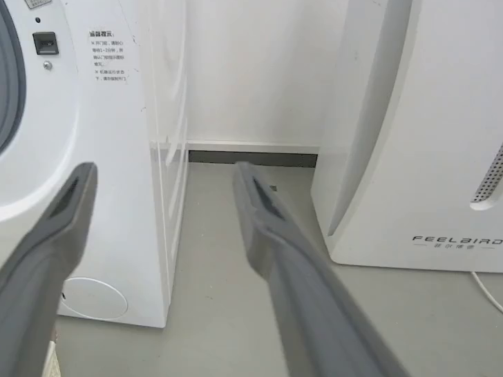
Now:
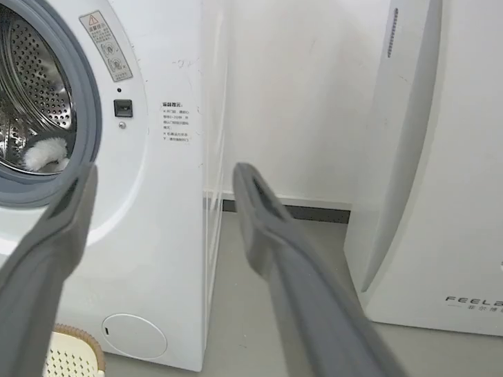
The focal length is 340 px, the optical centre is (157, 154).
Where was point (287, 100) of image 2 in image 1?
[253, 39]
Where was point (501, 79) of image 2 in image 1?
out of view
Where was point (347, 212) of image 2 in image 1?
[314, 156]
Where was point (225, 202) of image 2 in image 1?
[191, 153]
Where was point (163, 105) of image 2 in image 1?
[91, 36]
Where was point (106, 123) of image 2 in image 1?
[28, 64]
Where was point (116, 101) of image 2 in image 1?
[36, 35]
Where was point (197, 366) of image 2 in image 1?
[162, 323]
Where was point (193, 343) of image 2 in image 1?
[156, 300]
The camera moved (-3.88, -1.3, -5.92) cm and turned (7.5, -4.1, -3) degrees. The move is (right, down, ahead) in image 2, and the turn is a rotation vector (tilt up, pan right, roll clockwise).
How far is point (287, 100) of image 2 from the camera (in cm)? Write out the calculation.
Same point in image 1: (253, 39)
Lens distortion: small
Corrected for the turn = (253, 39) rotated by (-7.5, 4.1, 3) degrees = (281, 90)
Disparity in y = 90 − 100 = -10 px
Pixels from centre = 90 − 154 = -64 px
Depth = (focal length × move down − pixels from centre × move ahead) / disparity = (340 × (-1.3) − (-64) × (-5.92)) / (-10) = (-442 − 378.88) / (-10) = -820.88 / (-10) = 82.1 cm
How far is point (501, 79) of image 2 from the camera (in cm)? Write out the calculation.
Same point in image 1: out of view, so can't triangulate
Depth by eye ≈ 40.5 cm
